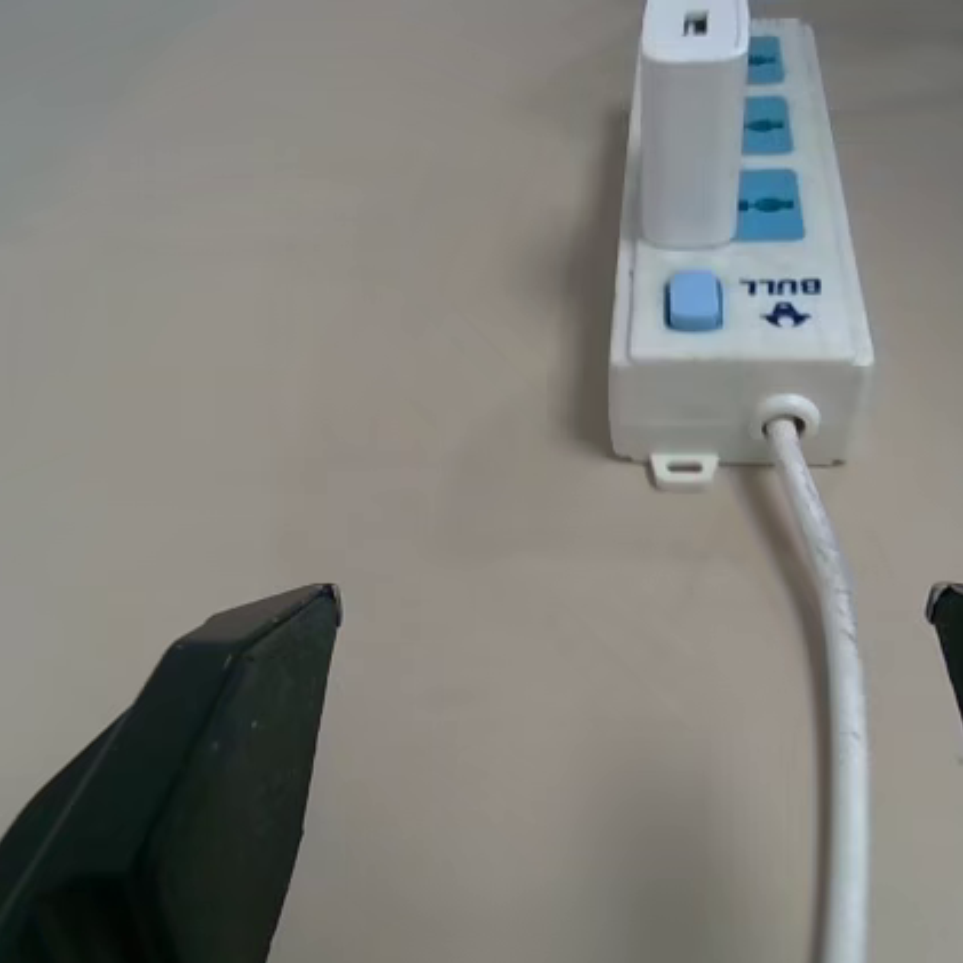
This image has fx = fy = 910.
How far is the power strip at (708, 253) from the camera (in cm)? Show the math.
Actual size ≈ 5.4 cm
Opposite edges: (618, 253), (852, 253)
Apparent size = 852 - 618 = 234 px
Distance from the camera = focal length × actual size / apparent size = 910 × 5.4 / 234 = 21.0 cm
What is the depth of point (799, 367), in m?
0.193
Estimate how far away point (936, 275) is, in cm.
25.7
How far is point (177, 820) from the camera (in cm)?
6.3
